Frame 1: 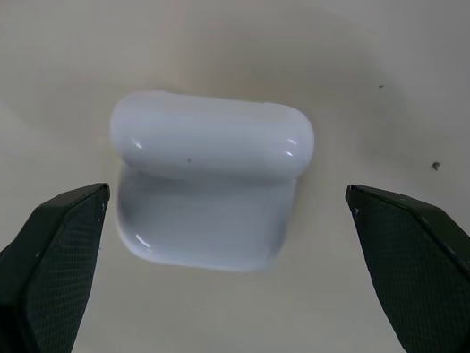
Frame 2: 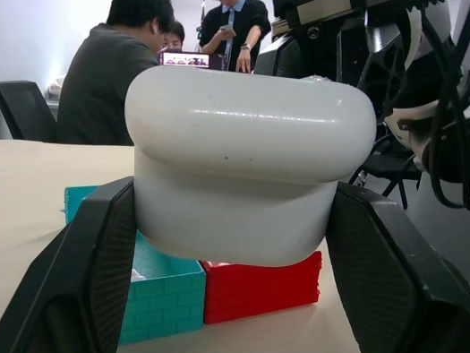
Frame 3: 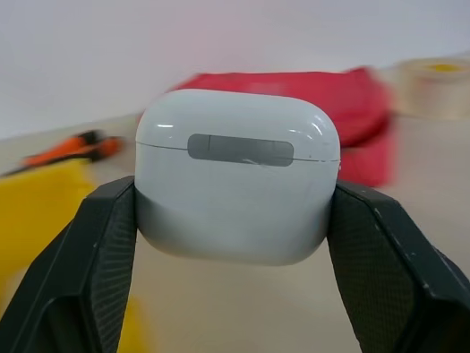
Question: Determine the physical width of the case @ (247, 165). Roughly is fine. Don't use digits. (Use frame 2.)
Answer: five centimetres

